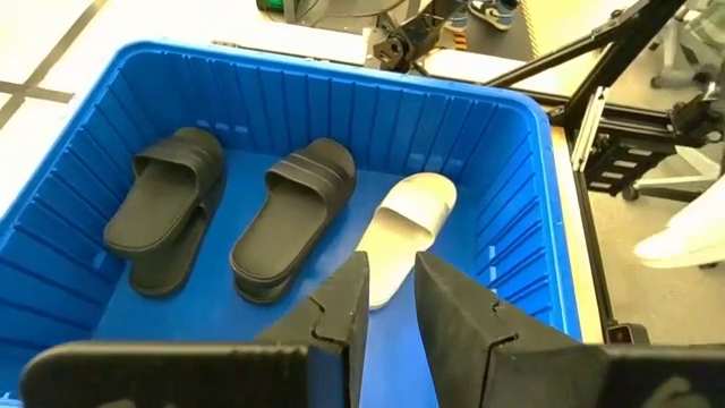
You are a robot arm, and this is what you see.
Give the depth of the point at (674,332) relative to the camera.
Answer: 138.1 cm
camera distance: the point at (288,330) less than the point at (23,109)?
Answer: yes
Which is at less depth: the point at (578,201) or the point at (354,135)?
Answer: the point at (354,135)
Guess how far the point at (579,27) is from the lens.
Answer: 232.3 cm
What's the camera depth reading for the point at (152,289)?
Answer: 48.5 cm
